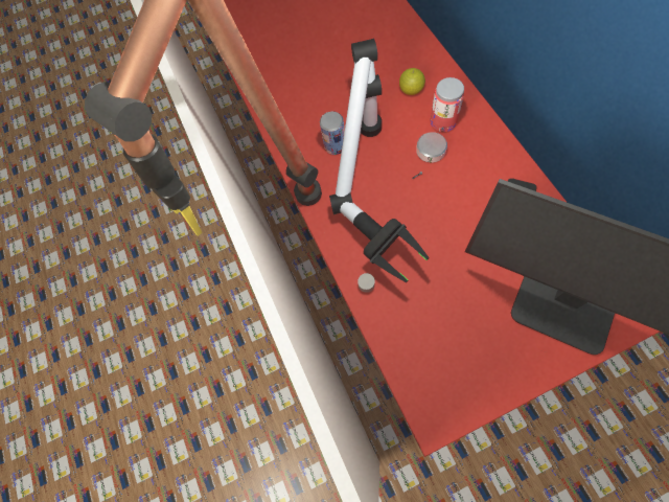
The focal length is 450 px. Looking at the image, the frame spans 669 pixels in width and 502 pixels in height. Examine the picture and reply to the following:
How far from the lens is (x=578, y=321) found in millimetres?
1071

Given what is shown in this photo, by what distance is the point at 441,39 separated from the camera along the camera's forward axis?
191.7 centimetres

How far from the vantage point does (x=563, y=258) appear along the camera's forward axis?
886mm

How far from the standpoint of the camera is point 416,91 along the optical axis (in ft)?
4.38

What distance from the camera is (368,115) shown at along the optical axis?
49.53 inches

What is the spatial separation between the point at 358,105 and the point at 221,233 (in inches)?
45.88

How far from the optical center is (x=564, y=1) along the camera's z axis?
1.22 meters

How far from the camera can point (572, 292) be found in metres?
0.99

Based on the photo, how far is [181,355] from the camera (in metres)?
1.90

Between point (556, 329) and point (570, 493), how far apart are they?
2.934ft

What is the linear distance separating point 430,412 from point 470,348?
18.2 cm

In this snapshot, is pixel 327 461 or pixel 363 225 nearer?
pixel 327 461

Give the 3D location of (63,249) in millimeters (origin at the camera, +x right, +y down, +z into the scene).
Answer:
(-1304, -8, 2142)

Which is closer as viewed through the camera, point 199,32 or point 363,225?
point 363,225

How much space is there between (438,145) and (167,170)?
0.80 m

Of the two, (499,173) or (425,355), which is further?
(499,173)

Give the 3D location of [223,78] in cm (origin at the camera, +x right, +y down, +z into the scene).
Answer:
(-60.9, -94.1, 243.7)
